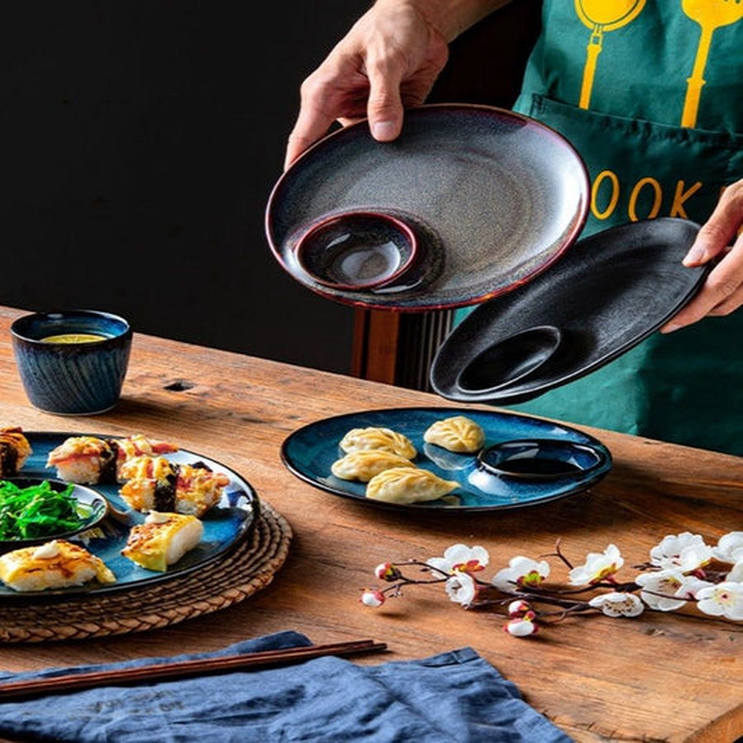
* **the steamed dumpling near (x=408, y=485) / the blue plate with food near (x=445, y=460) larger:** the blue plate with food
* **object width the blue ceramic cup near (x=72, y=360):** 0.1 m
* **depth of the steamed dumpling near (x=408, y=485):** 1.5 m
